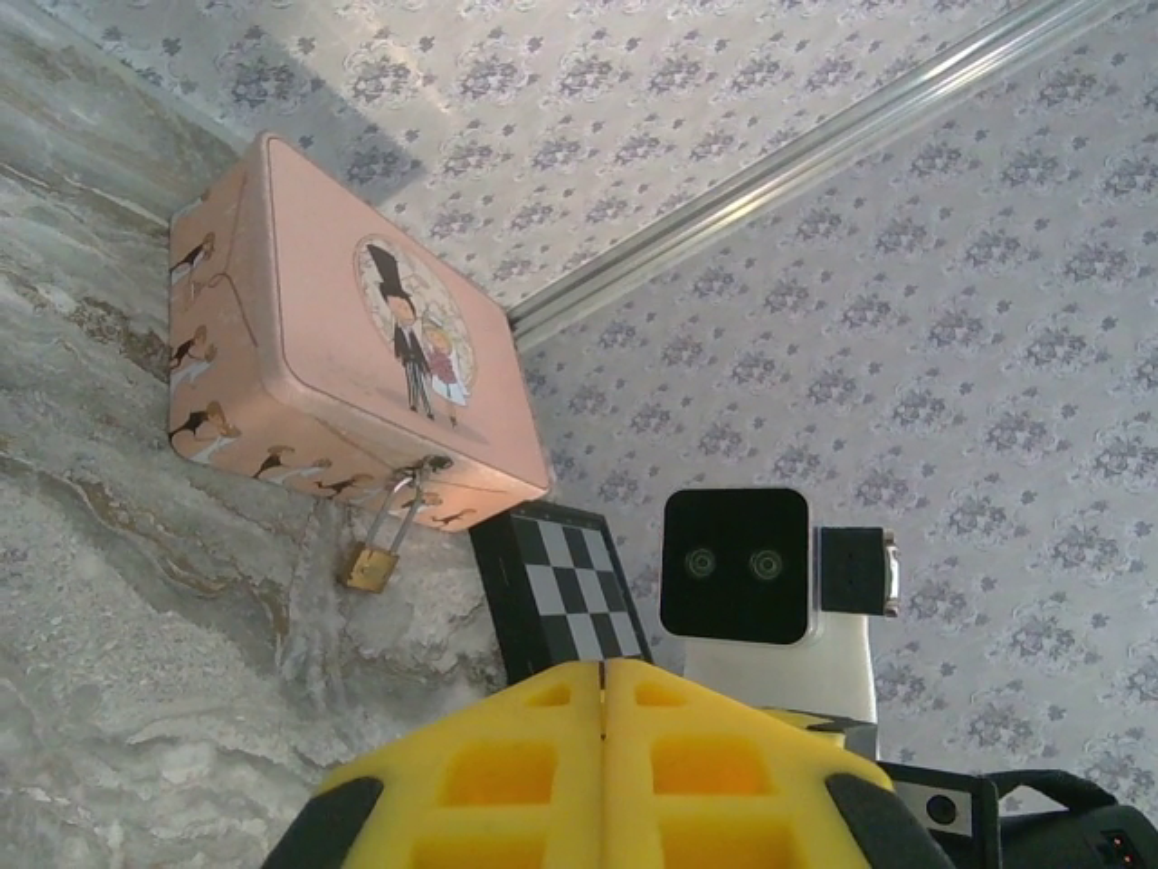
Q: How wide must the gripper open to fit around the pink tin? (Unit: millimetres)
A: 268
Q: How far is the pink tin from where the picture was taken? (Unit: millimetres)
A: 380
Q: Straight-line distance, the pink tin @ x=346, y=346 to the marble table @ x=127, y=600? (Unit: millimetres)
A: 158
